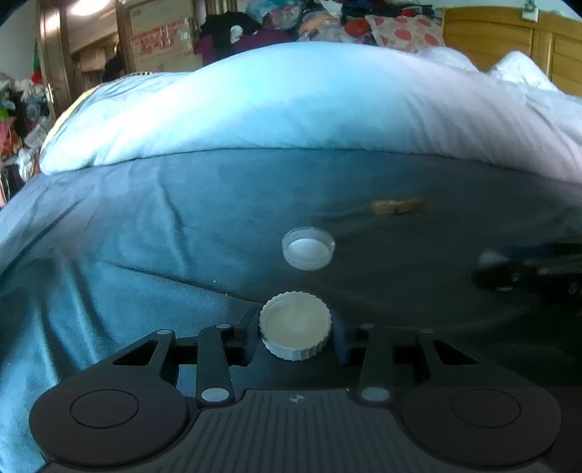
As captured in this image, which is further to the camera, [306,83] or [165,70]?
[165,70]

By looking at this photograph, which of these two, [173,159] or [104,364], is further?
[173,159]

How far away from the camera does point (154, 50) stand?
1156mm

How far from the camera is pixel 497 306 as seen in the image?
159 mm

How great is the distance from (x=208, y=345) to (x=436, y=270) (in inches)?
7.07

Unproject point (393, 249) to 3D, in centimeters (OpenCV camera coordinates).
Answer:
(8.0, -0.1, 22.0)

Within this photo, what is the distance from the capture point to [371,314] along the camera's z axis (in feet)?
0.556

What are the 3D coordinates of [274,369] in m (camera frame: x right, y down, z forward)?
(-0.013, 0.067, 0.141)

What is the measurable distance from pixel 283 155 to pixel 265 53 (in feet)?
0.704

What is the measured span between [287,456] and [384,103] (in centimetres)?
44.5

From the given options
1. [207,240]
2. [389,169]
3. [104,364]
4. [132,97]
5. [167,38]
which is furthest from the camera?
[167,38]

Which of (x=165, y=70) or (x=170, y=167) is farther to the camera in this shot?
(x=165, y=70)

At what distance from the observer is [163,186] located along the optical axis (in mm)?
346

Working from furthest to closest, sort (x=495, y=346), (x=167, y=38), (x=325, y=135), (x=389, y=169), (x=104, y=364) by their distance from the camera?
(x=167, y=38), (x=325, y=135), (x=389, y=169), (x=495, y=346), (x=104, y=364)

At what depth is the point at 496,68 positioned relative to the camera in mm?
561

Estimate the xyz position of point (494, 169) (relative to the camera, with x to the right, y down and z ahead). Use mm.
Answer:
(334, -137, 360)

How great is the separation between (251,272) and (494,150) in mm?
437

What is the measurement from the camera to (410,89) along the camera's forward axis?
1.170 ft

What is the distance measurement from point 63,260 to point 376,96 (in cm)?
48.9

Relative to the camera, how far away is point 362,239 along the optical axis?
0.232 metres

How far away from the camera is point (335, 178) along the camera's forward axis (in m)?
0.328

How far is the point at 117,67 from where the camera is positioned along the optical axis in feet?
4.539

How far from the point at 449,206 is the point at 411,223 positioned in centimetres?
7.0
